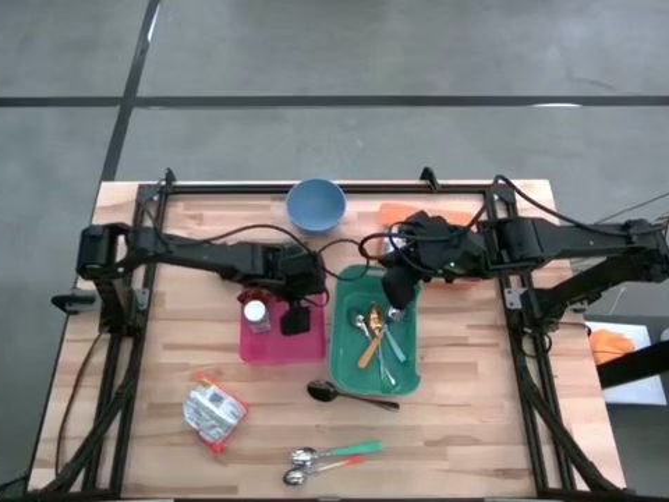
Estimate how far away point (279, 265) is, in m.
0.805
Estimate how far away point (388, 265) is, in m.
0.775
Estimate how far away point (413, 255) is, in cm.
70.1
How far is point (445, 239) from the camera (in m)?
0.598
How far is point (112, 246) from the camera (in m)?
0.705
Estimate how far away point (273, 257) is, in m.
0.818
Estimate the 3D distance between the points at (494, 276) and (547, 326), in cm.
34.7
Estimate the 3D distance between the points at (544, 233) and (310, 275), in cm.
38.6
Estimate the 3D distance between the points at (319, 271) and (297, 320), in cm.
13.7
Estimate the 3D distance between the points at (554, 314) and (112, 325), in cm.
89.0
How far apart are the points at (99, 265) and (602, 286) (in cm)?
83.3
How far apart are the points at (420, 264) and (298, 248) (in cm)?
32.4
